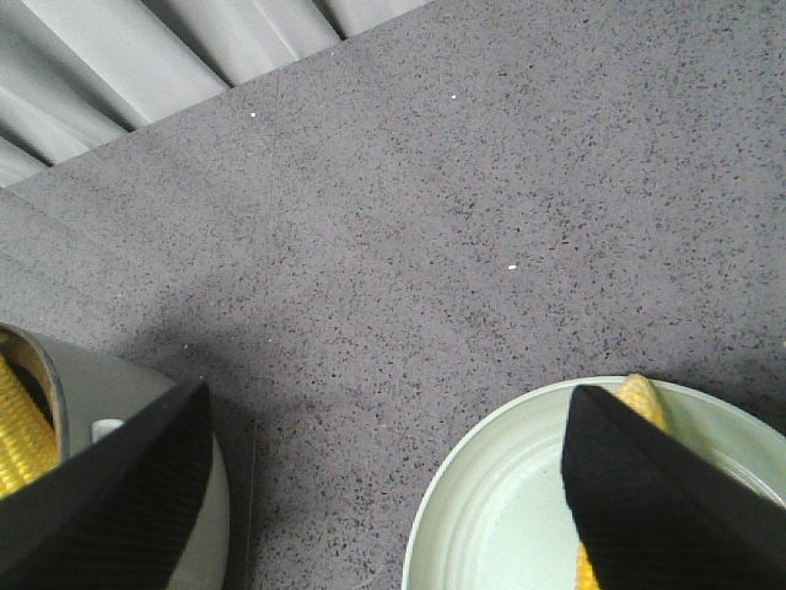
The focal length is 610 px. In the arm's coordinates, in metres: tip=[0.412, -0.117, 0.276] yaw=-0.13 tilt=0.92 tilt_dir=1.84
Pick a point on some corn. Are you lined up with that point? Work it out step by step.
Corn: at (636, 392)
Going straight down, the gripper lands at: (590, 519)
Offset right in the image ≈ 0.033 m
Offset up in the image ≈ 0.048 m
Image right, in the arm's axes = (cos(yaw), sin(yaw)) = (cos(-0.13), sin(-0.13)) = (0.992, -0.130)
Image up, in the arm's axes = (-sin(yaw), cos(yaw)) = (0.130, 0.992)
Move = offset right × image right + offset up × image up = 0.033 × (0.992, -0.130) + 0.048 × (0.130, 0.992) = (0.039, 0.043) m
Target = tip + move = (0.412, -0.117) + (0.039, 0.043) = (0.451, -0.074) m
Length of the move = √(0.039² + 0.043²) = 0.058 m
Lined up (within 0.02 m)? 0.058 ≥ 0.02, so no
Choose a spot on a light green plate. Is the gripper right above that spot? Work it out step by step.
Light green plate: at (493, 527)
Going straight down, the gripper lands at: (590, 519)
Offset right in the image ≈ -0.046 m
Offset up in the image ≈ -0.004 m
Image right, in the arm's axes = (cos(yaw), sin(yaw)) = (cos(-0.13), sin(-0.13)) = (0.992, -0.130)
Image up, in the arm's axes = (-sin(yaw), cos(yaw)) = (0.130, 0.992)
Move = offset right × image right + offset up × image up = -0.046 × (0.992, -0.130) + (-0.004) × (0.130, 0.992) = (-0.046, 0.002) m
Target = tip + move = (0.412, -0.117) + (-0.046, 0.002) = (0.366, -0.115) m
Length of the move = √((-0.046)² + 0.002²) = 0.046 m
Lined up (within 0.02 m)? 0.046 ≥ 0.02, so no
